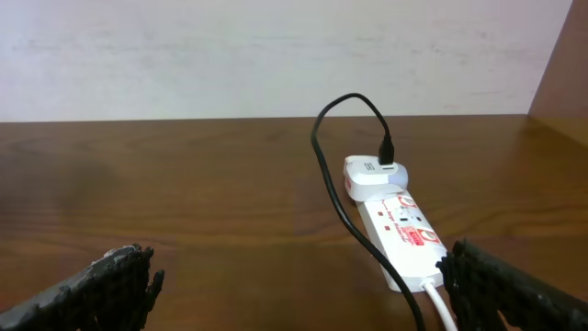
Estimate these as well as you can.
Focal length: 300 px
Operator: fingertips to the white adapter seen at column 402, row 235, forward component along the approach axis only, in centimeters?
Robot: 17.0
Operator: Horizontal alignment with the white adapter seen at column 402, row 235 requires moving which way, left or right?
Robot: right
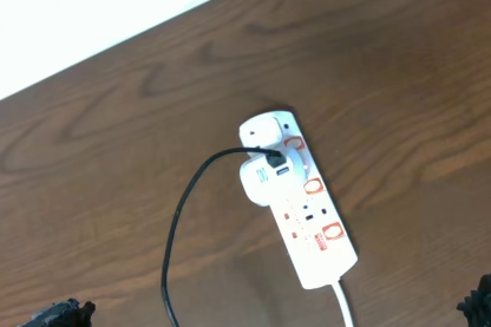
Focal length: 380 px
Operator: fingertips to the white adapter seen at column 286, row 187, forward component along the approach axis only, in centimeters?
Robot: 29.2
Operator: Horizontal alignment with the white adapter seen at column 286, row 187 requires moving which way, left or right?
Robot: right
